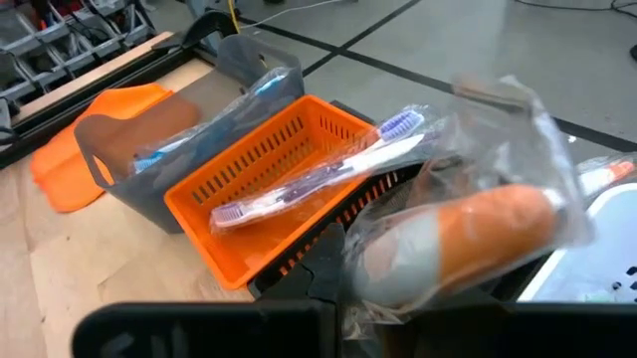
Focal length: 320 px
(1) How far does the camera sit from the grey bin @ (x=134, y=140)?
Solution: About 332 mm
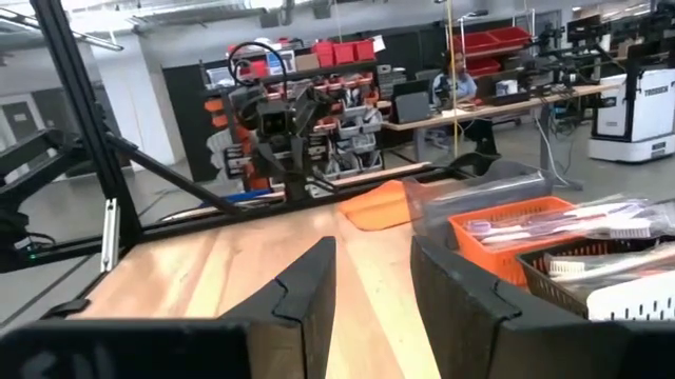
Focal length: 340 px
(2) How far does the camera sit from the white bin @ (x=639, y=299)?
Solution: About 234 mm
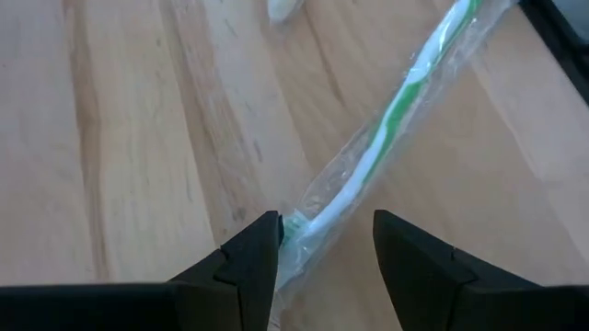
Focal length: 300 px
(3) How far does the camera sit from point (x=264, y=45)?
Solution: About 147 mm
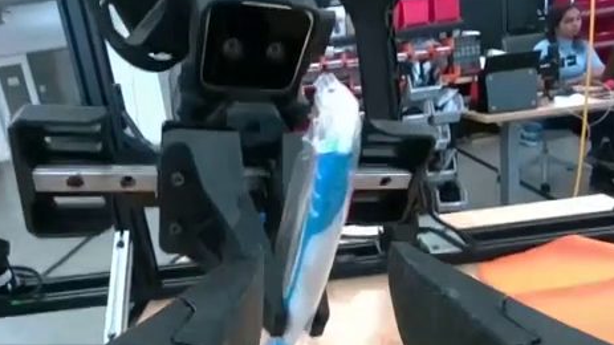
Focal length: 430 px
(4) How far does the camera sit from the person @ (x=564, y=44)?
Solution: About 2716 mm
